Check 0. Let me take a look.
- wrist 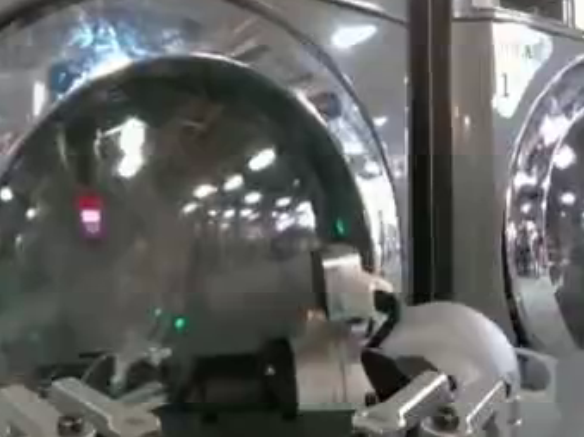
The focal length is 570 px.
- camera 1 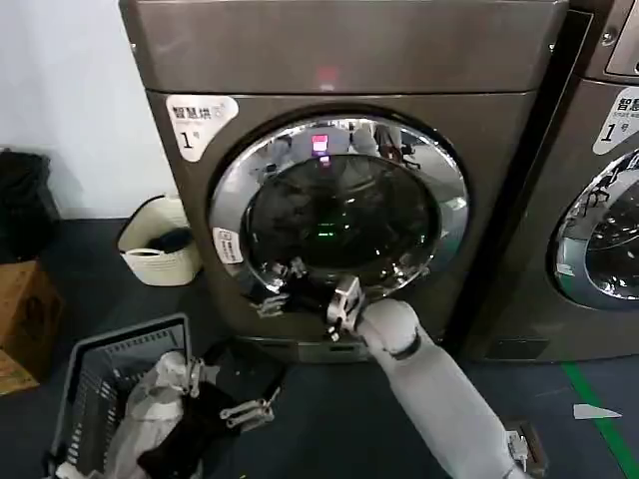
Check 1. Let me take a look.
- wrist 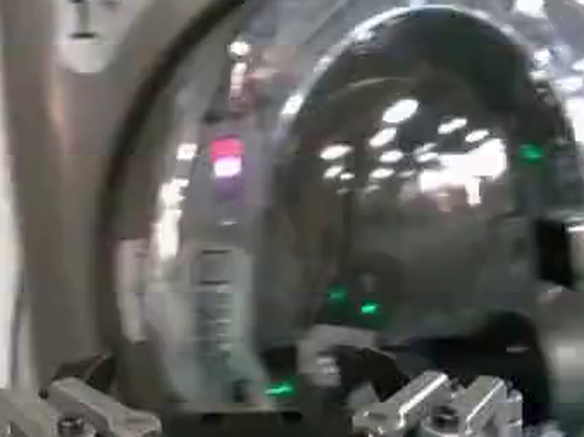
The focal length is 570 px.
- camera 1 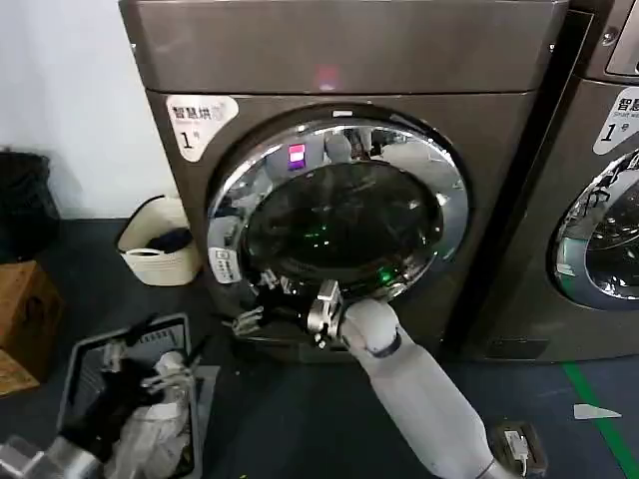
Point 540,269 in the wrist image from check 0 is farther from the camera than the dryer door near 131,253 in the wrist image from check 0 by 323 millimeters.
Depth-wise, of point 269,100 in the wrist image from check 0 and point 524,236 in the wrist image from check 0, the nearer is point 269,100 in the wrist image from check 0.
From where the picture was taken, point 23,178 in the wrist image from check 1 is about 413 millimeters away.
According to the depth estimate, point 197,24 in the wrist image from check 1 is 440 millimeters from the camera.
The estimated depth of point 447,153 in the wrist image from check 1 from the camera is 567 millimeters.
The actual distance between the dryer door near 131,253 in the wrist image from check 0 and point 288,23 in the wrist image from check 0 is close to 276 millimeters.
